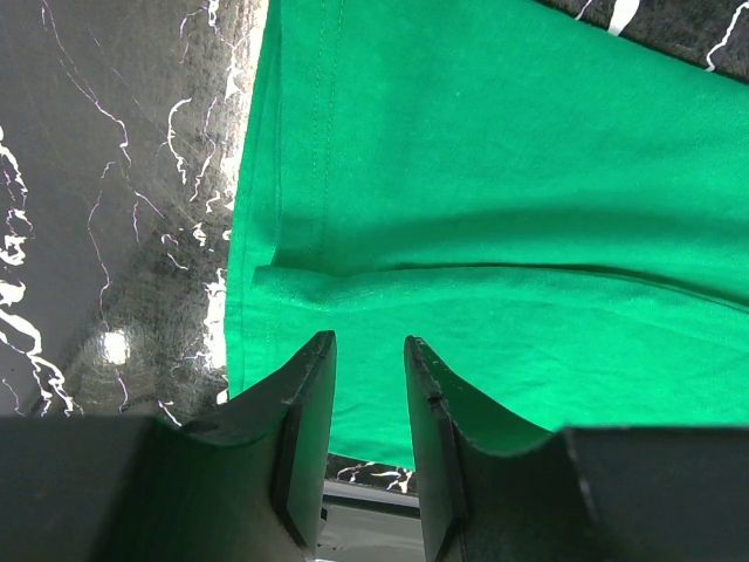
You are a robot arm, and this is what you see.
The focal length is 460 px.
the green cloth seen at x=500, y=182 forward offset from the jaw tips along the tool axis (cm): 8.2
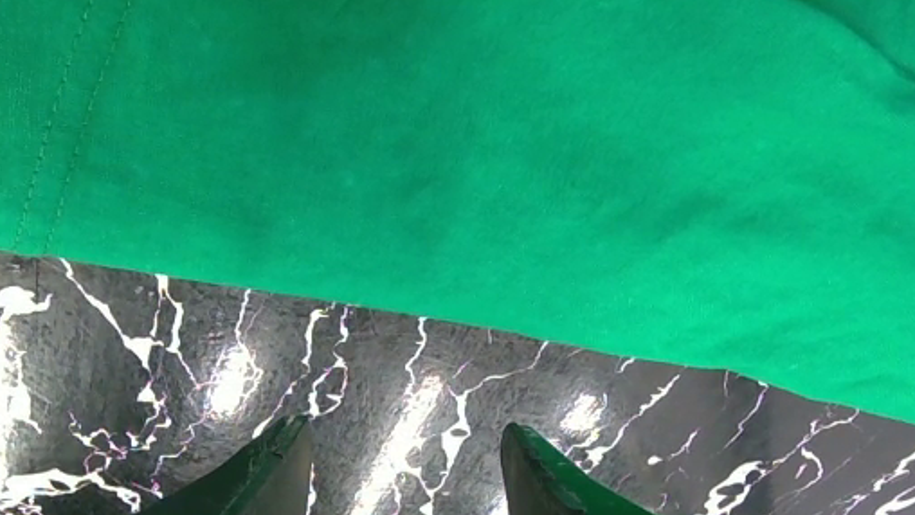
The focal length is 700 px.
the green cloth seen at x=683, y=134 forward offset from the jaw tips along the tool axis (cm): 6.9
